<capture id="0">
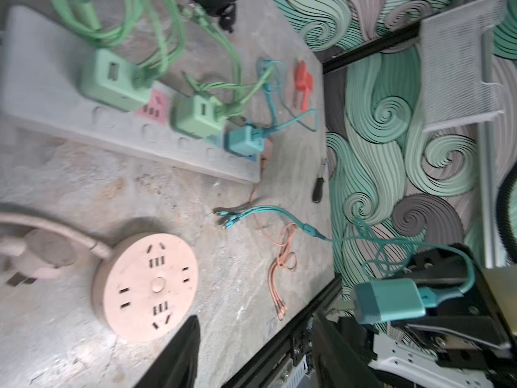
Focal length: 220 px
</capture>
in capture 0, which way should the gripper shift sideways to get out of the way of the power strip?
right
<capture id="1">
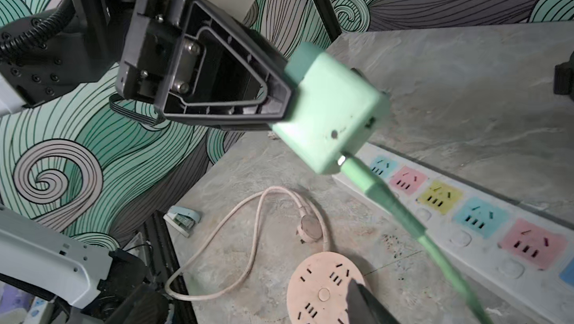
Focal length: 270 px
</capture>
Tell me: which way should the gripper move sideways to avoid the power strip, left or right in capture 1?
left
